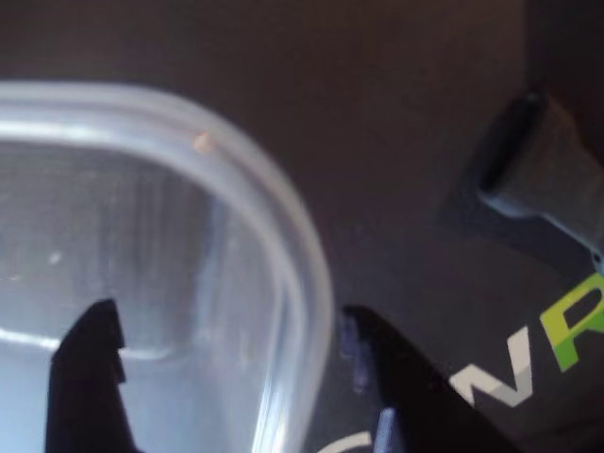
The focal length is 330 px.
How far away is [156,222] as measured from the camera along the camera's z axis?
0.116 metres

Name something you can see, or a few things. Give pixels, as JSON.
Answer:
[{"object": "grey mat", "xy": [397, 142]}, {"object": "clear tub", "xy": [142, 237]}]
